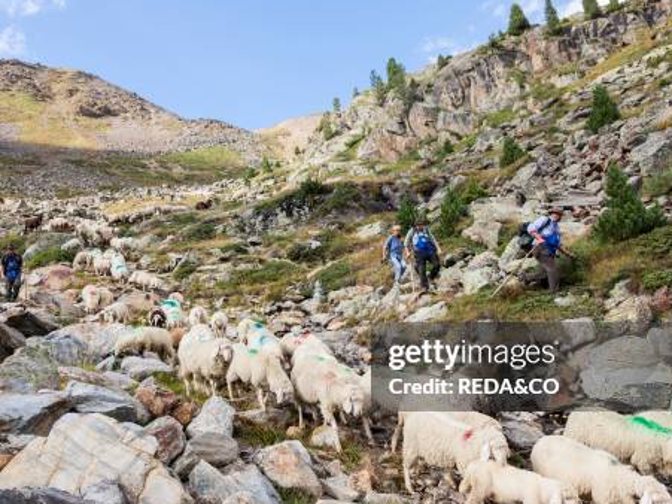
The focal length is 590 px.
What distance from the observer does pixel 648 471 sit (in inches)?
325

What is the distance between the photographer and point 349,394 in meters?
8.97

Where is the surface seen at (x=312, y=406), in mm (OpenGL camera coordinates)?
(-420, -2672, -10073)

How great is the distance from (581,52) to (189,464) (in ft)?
273

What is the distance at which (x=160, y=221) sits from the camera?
141 ft

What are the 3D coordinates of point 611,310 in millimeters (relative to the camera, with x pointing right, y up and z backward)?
(5584, -1208, -12390)

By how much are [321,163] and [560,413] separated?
69.8m

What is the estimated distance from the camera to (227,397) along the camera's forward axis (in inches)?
442

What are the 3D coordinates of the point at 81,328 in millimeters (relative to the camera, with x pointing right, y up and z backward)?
(-6386, -1924, -14176)

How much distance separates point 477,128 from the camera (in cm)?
6508

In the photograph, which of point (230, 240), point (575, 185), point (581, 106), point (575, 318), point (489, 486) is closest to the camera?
point (489, 486)

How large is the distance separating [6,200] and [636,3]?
8263cm

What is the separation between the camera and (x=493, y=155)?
41583mm

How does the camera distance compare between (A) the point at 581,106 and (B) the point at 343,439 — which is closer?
(B) the point at 343,439

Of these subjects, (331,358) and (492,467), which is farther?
(331,358)

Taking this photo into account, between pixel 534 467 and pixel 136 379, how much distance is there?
285 inches

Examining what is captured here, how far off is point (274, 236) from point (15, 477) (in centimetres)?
2796

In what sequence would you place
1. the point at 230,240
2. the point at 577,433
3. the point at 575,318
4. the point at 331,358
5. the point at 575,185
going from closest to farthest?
the point at 577,433
the point at 331,358
the point at 575,318
the point at 575,185
the point at 230,240

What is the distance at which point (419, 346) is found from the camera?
13.8 meters

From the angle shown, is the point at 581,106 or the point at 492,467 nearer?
the point at 492,467

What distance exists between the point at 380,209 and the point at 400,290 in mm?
19861

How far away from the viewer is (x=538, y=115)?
45850mm

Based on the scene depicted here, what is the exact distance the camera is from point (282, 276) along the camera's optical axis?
2449 cm
